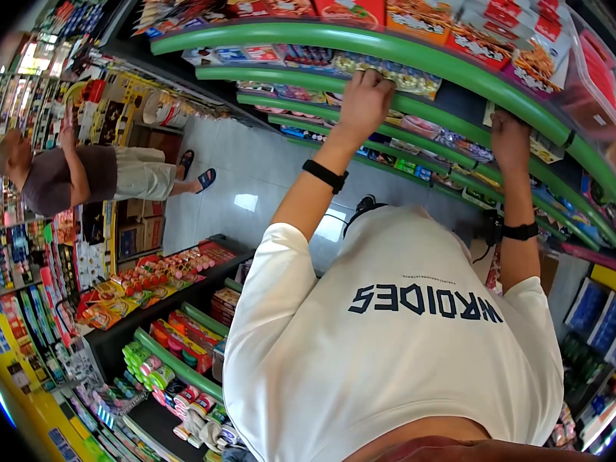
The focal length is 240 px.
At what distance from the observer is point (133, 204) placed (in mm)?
1462

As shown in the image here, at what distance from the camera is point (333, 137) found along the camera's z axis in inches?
15.40

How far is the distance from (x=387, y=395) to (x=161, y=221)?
2123mm

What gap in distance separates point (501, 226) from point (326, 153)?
0.349 m

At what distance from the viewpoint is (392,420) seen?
137 mm

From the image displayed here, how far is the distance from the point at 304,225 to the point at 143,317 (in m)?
0.795

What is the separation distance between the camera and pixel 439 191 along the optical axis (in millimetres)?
1159

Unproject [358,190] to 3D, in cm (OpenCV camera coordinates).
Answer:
(28.0, -22.7, 129.5)

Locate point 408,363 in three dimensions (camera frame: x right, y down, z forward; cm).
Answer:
(9.4, 12.7, 18.5)

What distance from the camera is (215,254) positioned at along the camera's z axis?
1.372m

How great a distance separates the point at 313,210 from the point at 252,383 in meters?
0.285

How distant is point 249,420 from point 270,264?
214 mm

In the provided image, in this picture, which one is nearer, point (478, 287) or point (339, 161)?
point (478, 287)

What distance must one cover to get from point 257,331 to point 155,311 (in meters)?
0.792

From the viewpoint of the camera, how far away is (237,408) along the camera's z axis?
17.3 cm

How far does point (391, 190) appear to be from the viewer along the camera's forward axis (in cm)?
137.5

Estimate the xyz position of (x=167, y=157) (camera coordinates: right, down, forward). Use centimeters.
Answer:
(-109.7, -56.4, 154.6)

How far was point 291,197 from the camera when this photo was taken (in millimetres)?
400

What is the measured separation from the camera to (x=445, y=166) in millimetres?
869
